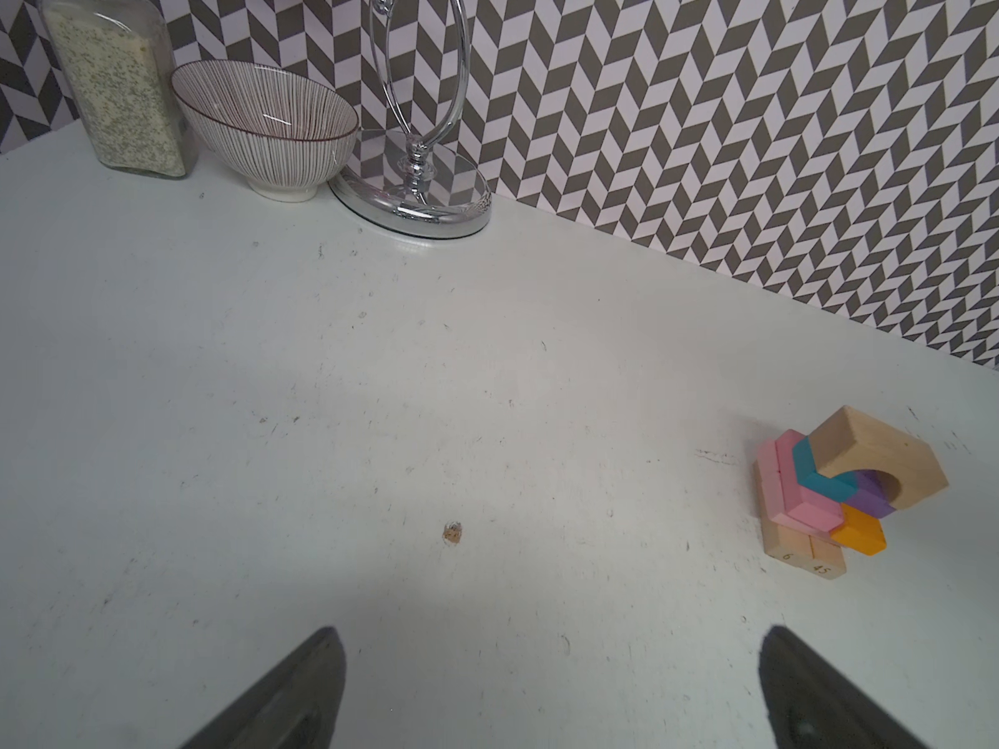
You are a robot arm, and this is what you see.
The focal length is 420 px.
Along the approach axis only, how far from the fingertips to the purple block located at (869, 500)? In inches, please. about 5.6 inches
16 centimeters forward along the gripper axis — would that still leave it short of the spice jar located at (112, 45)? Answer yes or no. yes
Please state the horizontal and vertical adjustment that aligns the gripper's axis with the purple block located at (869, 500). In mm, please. 202 millimeters right; 75 millimeters down
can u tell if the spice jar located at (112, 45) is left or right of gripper left
